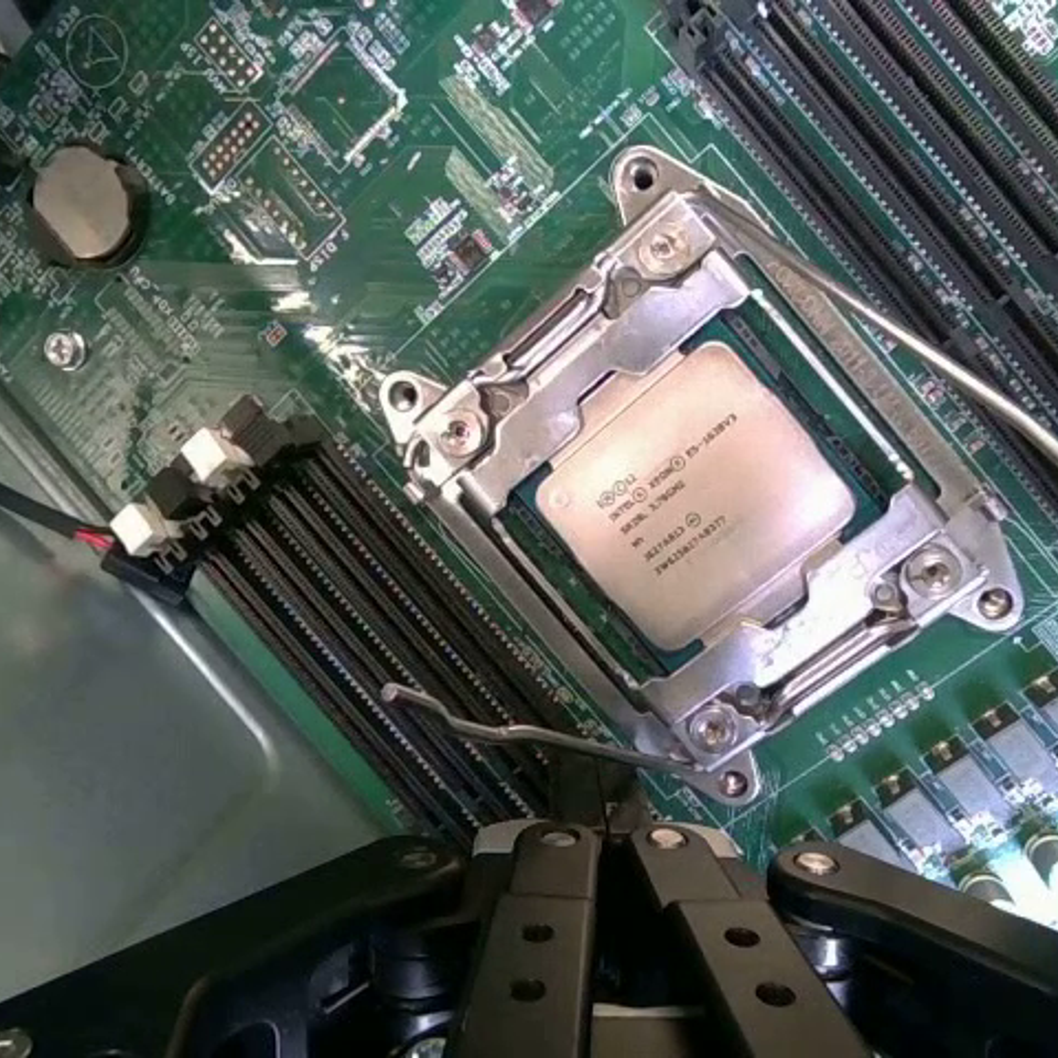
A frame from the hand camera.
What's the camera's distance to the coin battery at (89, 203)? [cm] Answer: Around 15.8 cm
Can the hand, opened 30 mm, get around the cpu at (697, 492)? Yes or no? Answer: No
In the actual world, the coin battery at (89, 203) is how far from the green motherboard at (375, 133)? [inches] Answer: Around 2.2 in
